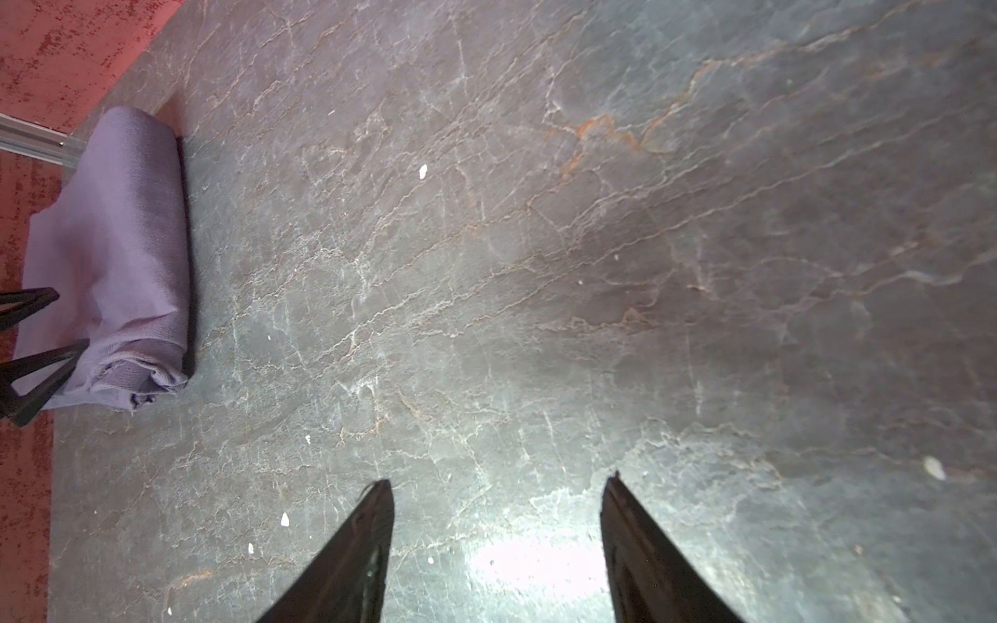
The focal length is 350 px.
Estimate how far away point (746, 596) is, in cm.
12.6
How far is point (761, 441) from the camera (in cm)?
12.7
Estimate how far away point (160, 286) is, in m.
0.31
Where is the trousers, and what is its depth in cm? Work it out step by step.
Location: (119, 242)
Opposite edges: (99, 404), (108, 110)
Size in the image = sqrt((108 - 99)**2 + (404 - 110)**2) = 294 px
Real size ~ 26.1 cm
Distance = focal length * real size / size in the image = 350 * 26.1 / 294 = 31.1 cm
